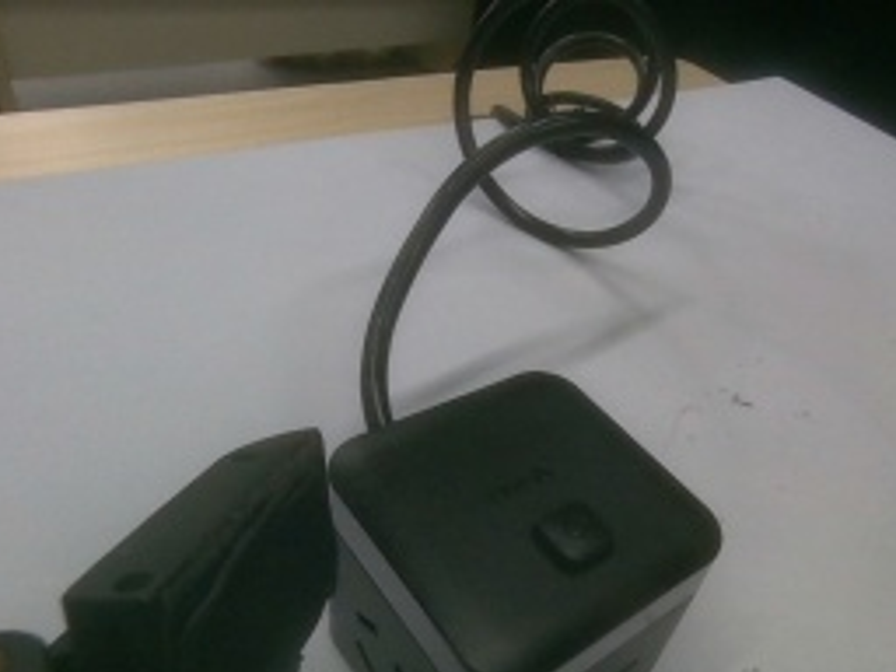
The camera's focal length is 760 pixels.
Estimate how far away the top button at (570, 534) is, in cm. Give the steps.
Actual size ≈ 1.2 cm
Edges: (555, 511), (592, 566)
Size in the image = √((592 − 555)² + (566 − 511)²) = 66 px
Depth = focal length × actual size / size in the image = 760 × 1.2 / 66 = 13.8 cm
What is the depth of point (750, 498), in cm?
23.7
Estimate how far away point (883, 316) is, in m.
0.335
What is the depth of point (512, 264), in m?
0.303
